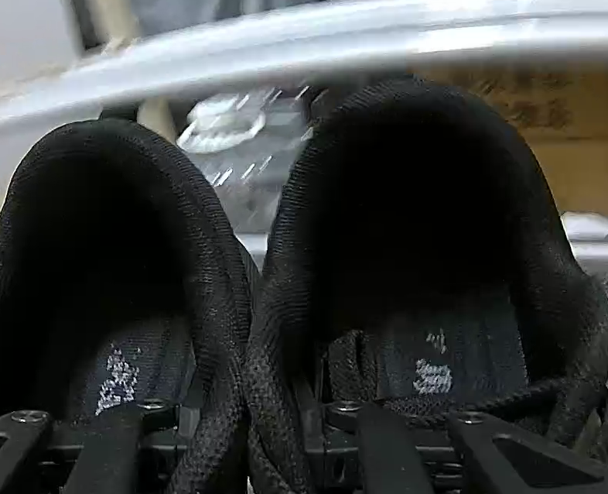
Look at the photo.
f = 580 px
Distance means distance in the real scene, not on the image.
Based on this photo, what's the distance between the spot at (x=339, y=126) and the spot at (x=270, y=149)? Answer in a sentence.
It's about 444 millimetres.
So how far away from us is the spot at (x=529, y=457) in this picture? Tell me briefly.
About 79 millimetres.
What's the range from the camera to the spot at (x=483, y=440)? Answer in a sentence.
It's roughly 84 millimetres from the lens.
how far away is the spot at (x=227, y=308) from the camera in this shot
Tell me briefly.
About 132 millimetres.
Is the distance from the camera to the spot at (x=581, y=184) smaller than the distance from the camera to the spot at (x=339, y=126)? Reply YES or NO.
NO
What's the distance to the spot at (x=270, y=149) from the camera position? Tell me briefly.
About 584 millimetres.
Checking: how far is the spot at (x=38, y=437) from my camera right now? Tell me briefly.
Roughly 77 millimetres from the viewpoint.
